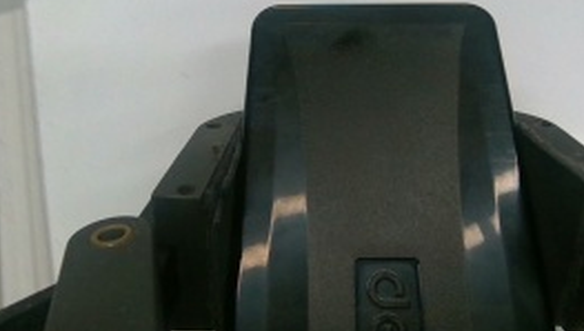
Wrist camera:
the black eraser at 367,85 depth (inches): 3.6
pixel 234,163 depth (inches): 3.4
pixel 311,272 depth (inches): 3.1
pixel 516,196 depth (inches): 3.2
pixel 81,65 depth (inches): 5.4
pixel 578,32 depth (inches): 5.1
